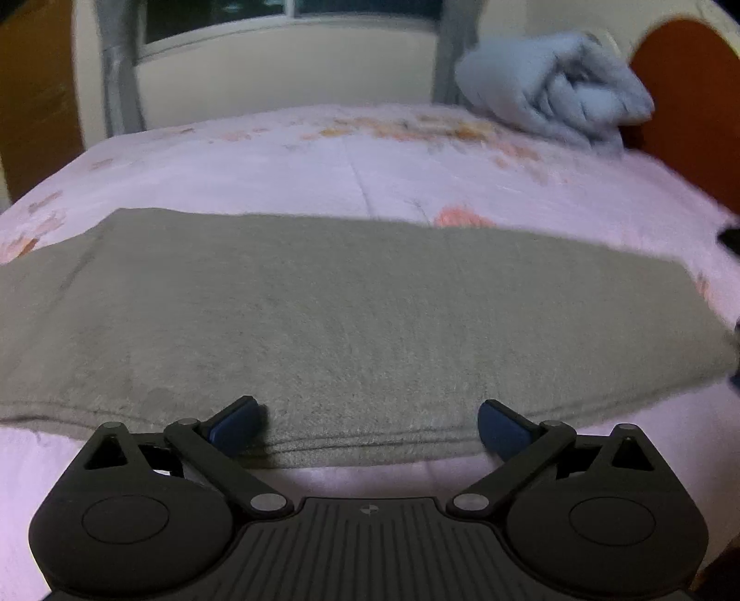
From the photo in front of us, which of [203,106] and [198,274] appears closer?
[198,274]

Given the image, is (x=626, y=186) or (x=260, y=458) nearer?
(x=260, y=458)

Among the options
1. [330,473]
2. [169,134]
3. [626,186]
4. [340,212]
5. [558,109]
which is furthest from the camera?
[169,134]

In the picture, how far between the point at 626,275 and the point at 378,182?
281mm

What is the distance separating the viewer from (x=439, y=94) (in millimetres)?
1475

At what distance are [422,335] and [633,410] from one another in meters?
0.133

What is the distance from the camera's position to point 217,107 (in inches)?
53.81

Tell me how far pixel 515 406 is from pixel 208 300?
0.611ft

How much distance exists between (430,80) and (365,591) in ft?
6.386

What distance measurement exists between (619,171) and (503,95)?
14.14 inches

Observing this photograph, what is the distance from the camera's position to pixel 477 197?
1.159 feet

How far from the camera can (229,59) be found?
123.2 centimetres

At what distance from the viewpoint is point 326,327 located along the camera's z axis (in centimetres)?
18.9

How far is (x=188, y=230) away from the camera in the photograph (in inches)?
10.22

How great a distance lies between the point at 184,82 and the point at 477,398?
1.924 metres

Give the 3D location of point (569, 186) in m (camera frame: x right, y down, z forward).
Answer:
(0.302, -0.205, 0.435)

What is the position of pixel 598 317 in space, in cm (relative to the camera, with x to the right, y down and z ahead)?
(15.6, -0.2, 20.0)

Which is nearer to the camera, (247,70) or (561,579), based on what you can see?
(561,579)

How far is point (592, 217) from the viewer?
0.345m

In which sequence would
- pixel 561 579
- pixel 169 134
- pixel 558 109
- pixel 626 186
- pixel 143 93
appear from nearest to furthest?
pixel 561 579
pixel 626 186
pixel 558 109
pixel 169 134
pixel 143 93

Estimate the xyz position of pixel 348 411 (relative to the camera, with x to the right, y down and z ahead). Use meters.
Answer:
(-0.010, 0.041, 0.152)

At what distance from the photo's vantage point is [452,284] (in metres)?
0.221

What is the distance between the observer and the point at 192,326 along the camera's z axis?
0.607 feet
